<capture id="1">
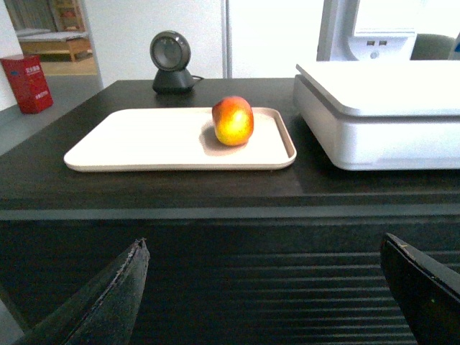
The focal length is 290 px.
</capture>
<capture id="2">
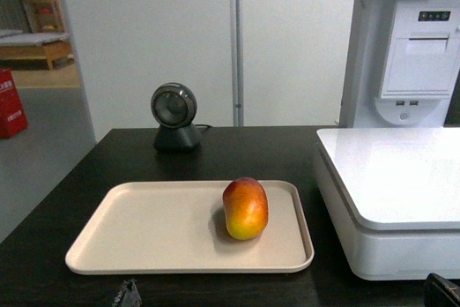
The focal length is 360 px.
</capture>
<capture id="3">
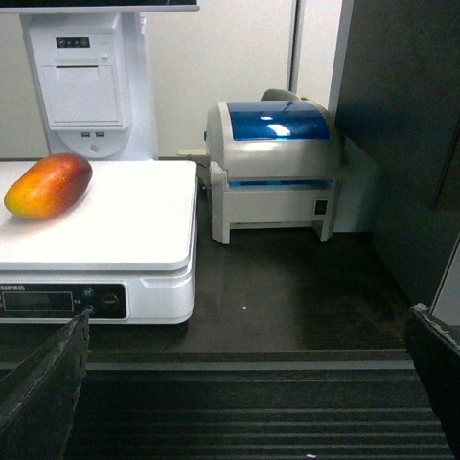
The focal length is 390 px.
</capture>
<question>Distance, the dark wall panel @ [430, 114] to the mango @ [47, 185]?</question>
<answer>357 millimeters.</answer>
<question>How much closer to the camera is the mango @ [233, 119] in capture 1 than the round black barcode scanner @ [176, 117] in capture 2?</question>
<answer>321 millimeters.</answer>
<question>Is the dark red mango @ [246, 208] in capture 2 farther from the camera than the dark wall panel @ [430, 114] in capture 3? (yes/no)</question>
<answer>Yes.</answer>
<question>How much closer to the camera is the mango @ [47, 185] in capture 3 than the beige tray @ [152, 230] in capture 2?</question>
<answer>80 millimeters.</answer>
